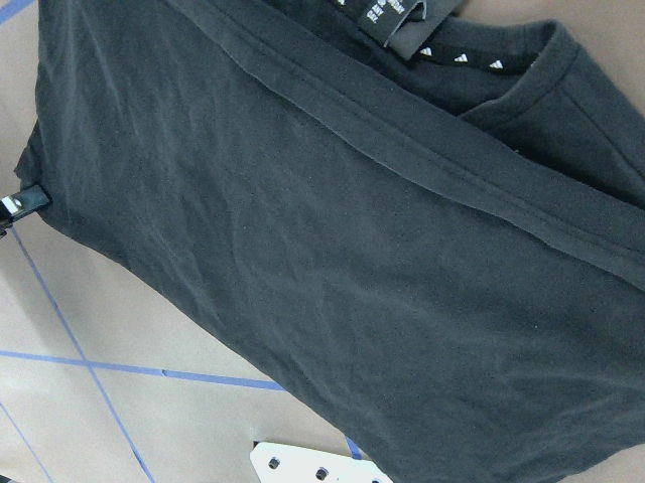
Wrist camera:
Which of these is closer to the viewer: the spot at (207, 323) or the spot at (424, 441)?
The spot at (424, 441).
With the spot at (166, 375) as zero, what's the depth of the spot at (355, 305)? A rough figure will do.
Approximately -194 millimeters.
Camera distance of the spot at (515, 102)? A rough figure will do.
Approximately 247 millimeters.
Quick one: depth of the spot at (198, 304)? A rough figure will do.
Approximately 445 millimeters.
